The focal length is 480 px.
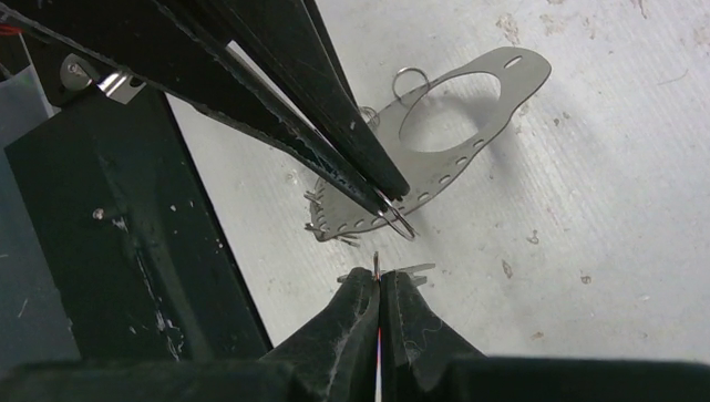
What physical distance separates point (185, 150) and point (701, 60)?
334 mm

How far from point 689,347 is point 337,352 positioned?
10.13 inches

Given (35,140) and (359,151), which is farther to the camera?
(35,140)

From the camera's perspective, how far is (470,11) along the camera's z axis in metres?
0.303

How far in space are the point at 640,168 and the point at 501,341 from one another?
0.129 metres

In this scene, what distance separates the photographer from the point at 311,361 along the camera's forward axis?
7.9 centimetres

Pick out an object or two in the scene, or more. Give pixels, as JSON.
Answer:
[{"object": "small ring", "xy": [377, 261]}]

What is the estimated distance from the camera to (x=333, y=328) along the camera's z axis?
9.6 centimetres

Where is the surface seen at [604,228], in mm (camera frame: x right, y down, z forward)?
(144, 16, 268)

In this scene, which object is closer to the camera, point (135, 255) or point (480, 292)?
point (480, 292)

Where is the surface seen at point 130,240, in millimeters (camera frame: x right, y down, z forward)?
(-159, 29, 351)

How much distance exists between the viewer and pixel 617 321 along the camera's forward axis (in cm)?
26.0

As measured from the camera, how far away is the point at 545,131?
0.283 m

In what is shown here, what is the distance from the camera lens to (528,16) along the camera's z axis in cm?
29.3

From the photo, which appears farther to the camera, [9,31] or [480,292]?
[9,31]

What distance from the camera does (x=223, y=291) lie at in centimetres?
32.9

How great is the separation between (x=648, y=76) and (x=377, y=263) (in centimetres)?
19.5

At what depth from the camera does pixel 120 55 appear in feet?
0.340
